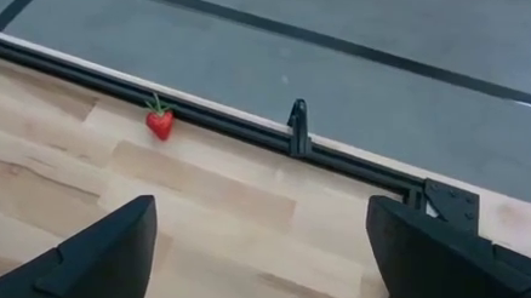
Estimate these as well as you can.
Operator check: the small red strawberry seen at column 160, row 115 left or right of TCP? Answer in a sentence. Relative to the end effector, the small red strawberry seen at column 160, row 115 falls on the left.
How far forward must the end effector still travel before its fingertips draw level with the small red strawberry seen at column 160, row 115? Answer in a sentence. The along-axis distance from the fingertips to the small red strawberry seen at column 160, row 115 works out to 35.4 cm.
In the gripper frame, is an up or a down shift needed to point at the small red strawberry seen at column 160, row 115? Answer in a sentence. For pointing at the small red strawberry seen at column 160, row 115, the required vertical shift in gripper coordinates is down.
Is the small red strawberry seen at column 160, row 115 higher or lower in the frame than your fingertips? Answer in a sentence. The small red strawberry seen at column 160, row 115 is higher in the frame.
